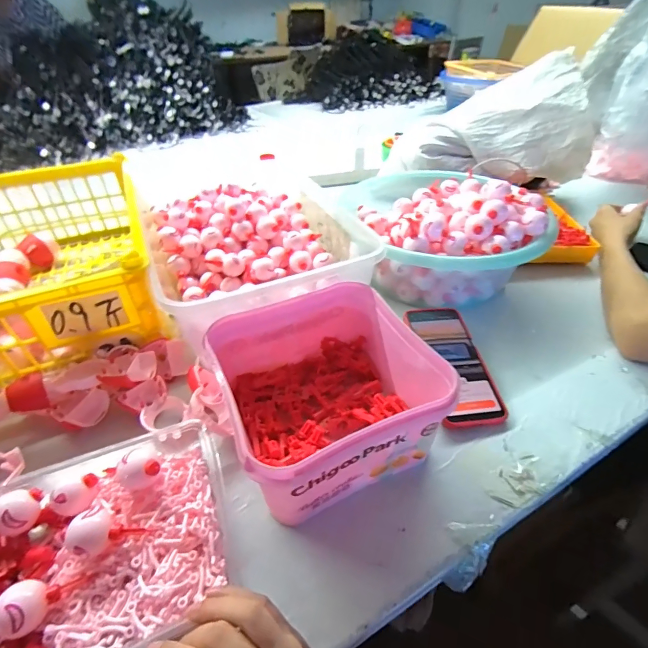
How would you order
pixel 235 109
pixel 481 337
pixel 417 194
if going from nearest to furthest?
pixel 481 337 < pixel 417 194 < pixel 235 109

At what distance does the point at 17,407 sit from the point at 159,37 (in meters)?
1.283

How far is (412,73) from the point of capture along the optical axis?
163.8 centimetres

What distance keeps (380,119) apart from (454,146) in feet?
2.599

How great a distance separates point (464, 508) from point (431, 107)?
170.9cm

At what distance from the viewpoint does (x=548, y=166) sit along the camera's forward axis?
76.3 cm

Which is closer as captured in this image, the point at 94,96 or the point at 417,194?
the point at 417,194

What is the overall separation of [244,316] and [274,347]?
6.5 centimetres

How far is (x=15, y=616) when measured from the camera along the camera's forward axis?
0.891ft

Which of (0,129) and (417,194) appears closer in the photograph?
(417,194)

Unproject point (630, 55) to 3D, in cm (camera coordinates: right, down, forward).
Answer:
(69.2, -60.5, 87.0)

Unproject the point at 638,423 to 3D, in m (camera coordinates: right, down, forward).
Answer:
(0.342, 0.108, 0.420)

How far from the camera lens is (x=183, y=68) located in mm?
1247

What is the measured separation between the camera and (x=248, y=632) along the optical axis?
234mm

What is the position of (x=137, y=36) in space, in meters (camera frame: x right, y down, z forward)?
(-0.578, -0.891, 1.194)

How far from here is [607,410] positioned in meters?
0.434

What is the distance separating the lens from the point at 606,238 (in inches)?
25.19

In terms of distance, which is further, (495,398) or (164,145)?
(164,145)

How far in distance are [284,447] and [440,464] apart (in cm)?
15.9

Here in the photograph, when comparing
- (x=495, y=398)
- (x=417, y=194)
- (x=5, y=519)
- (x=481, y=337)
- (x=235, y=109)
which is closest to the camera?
(x=5, y=519)

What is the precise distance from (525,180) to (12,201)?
3.251 ft

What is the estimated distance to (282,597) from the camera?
309 millimetres

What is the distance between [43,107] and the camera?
111.2cm
